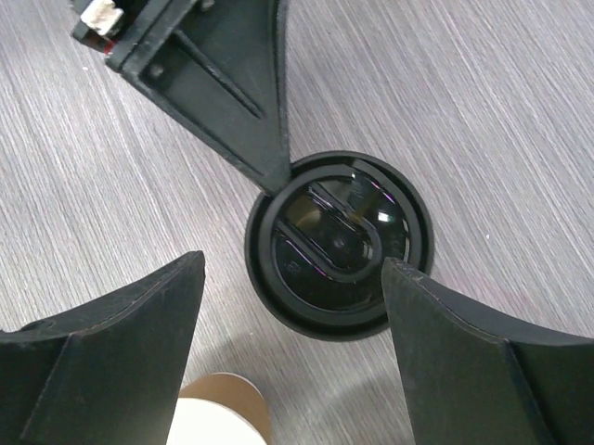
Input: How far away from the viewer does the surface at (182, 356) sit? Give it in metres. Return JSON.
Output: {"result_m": 0.125}
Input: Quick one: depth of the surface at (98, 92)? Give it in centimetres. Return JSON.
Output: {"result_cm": 27.8}
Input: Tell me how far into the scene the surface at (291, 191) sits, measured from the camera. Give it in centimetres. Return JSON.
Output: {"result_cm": 15.9}
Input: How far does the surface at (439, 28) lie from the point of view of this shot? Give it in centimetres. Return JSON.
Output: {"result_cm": 28.4}
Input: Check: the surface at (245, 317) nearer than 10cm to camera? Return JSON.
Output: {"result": false}
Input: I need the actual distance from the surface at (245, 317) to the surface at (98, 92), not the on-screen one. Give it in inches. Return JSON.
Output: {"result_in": 8.1}
